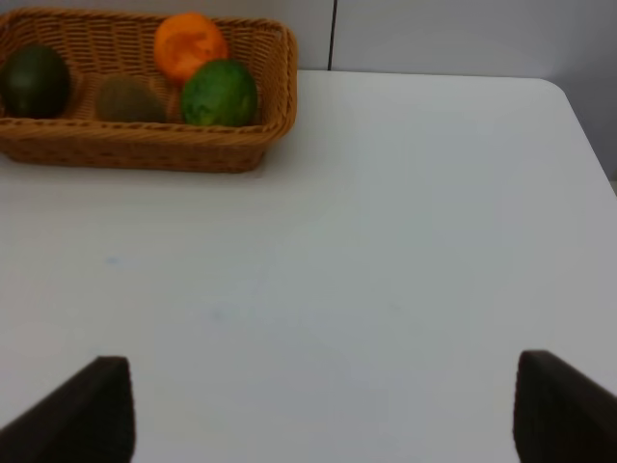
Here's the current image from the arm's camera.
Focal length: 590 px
Is the surface at (379, 262) more remote from the camera than the surface at (272, 98)? Answer yes or no.
No

What's the distance between the surface at (272, 98) and the surface at (11, 233)? Reply in plain English.
Somewhere around 26.2 cm.

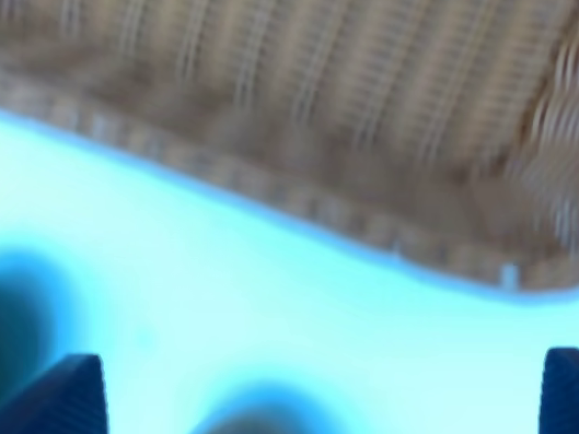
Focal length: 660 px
Is the surface at (77, 304) more remote from the camera than the surface at (440, 191)? Answer yes or no.
Yes

What's the distance between the surface at (118, 24) and the surface at (485, 332)? Reply in plain English.
Somewhere around 19.2 cm.

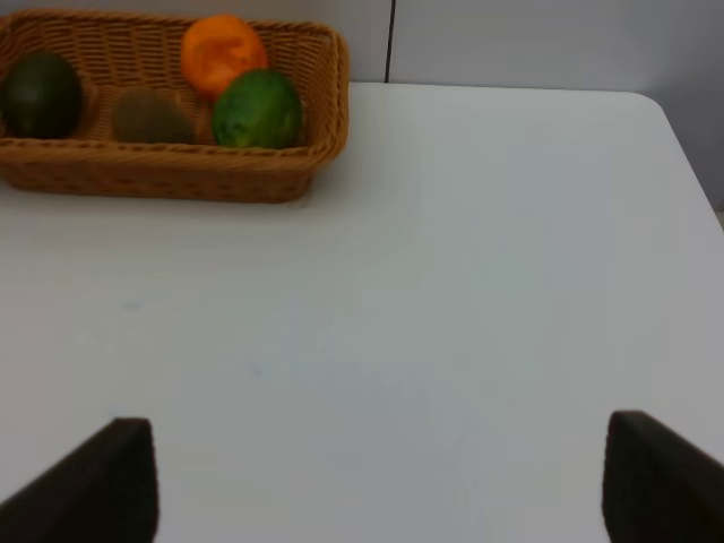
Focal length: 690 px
Is the surface at (433, 246) more remote from the camera than the surface at (475, 94)? Answer yes or no.
No

What's the distance between the surface at (19, 433) and the surface at (559, 322)? Reply in plain English.
Somewhere around 34.8 cm.

